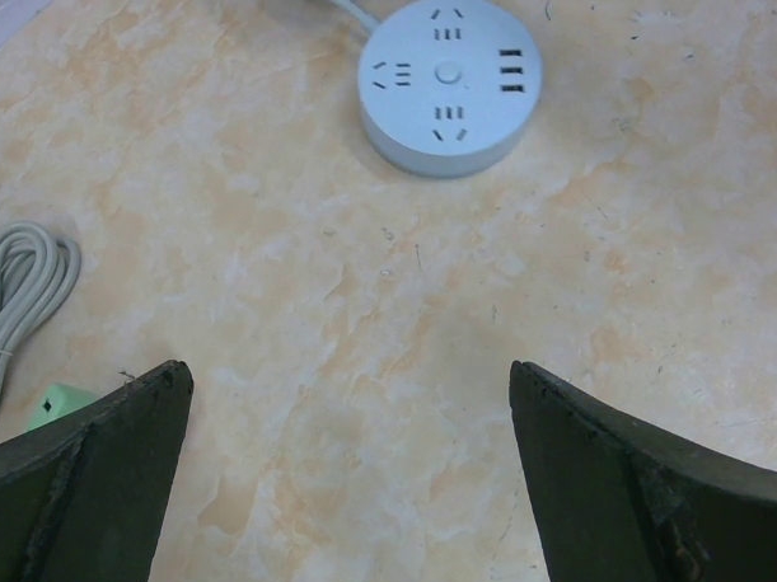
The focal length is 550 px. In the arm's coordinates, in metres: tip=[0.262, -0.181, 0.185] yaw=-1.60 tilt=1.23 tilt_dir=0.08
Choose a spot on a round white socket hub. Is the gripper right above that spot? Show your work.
Round white socket hub: pixel (449, 64)
Spot straight below the gripper: (434, 439)
Gap right in the picture ≈ 0.026 m
Gap up in the picture ≈ 0.219 m
Picture right, in the arm's axes = (cos(yaw), sin(yaw)) = (cos(-1.60), sin(-1.60)) = (-0.029, -1.000)
Picture up, in the arm's axes = (-sin(yaw), cos(yaw)) = (1.000, -0.029)
Move = gap right × picture right + gap up × picture up = 0.026 × (-0.029, -1.000) + 0.219 × (1.000, -0.029) = (0.218, -0.032) m
Goal = tip + move = (0.262, -0.181) + (0.218, -0.032) = (0.480, -0.213) m
Distance to move = √(0.218² + (-0.032)²) = 0.220 m
Lined up (within 0.02 m)? 0.220 ≥ 0.02, so no
